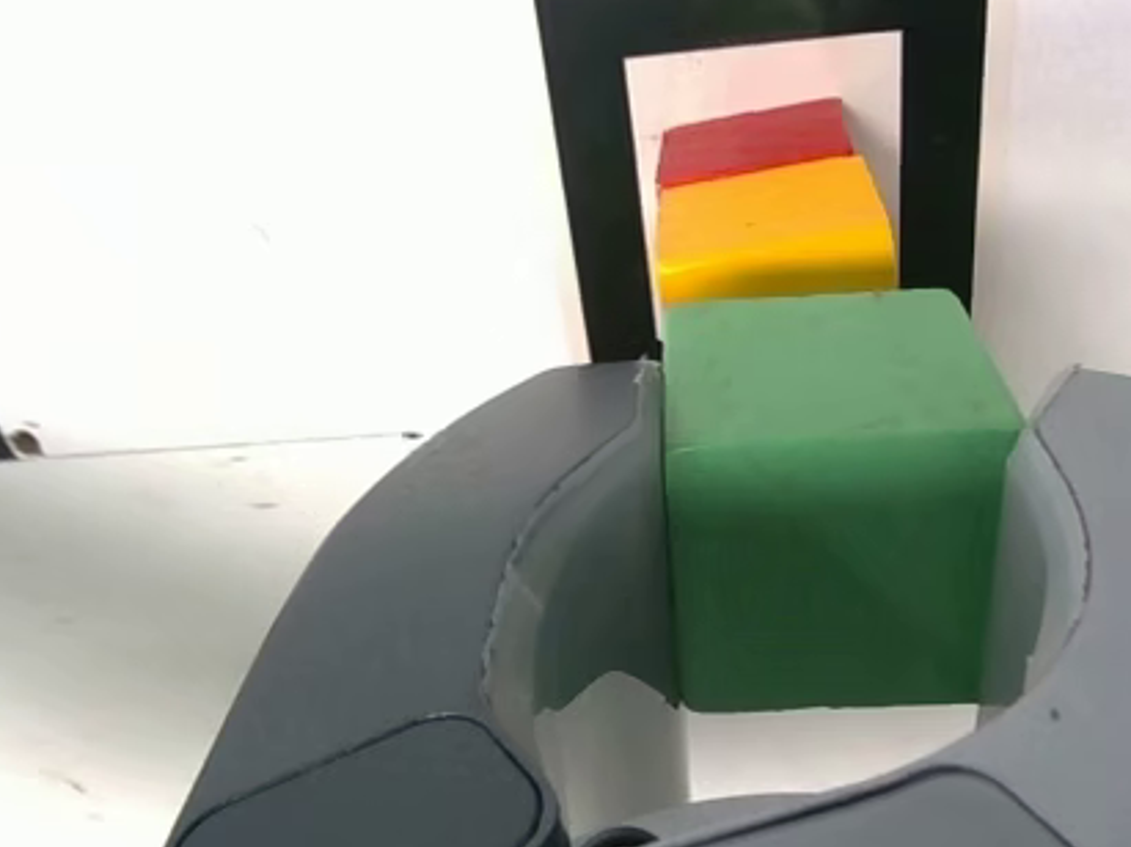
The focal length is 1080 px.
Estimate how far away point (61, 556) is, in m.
0.324
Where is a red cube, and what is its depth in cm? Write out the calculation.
Location: (749, 144)
Edge pixels: (662, 158), (846, 125)
Apparent span = sqrt((846 - 662)^2 + (158 - 125)^2) = 187 px
Physical span ≈ 4.0 cm
Distance from the camera = focal length * physical span / apparent span = 1080 * 4.0 / 187 = 23.1 cm
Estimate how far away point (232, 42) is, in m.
0.240
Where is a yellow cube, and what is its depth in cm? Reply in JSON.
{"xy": [777, 243], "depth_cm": 18.1}
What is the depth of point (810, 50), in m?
0.236
